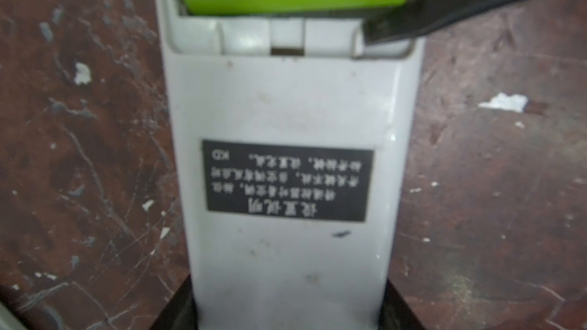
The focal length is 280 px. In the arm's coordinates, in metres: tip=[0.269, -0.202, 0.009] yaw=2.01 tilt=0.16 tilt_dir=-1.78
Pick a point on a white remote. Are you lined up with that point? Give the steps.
White remote: at (291, 99)
Where the gripper would land: (290, 277)
Error right in the picture ≈ 0.002 m
Error up in the picture ≈ 0.068 m
Picture right, in the arm's axes = (cos(yaw), sin(yaw)) = (cos(2.01), sin(2.01)) = (-0.425, 0.905)
Picture up, in the arm's axes = (-sin(yaw), cos(yaw)) = (-0.905, -0.425)
Move = error right · picture right + error up · picture up = 0.002 · (-0.425, 0.905) + 0.068 · (-0.905, -0.425) = (-0.062, -0.027) m
Goal = tip + move = (0.269, -0.202) + (-0.062, -0.027) = (0.207, -0.229) m
Distance to move = √((-0.062)² + (-0.027)²) = 0.068 m
Lined up (within 0.02 m)? 0.068 ≥ 0.02, so no
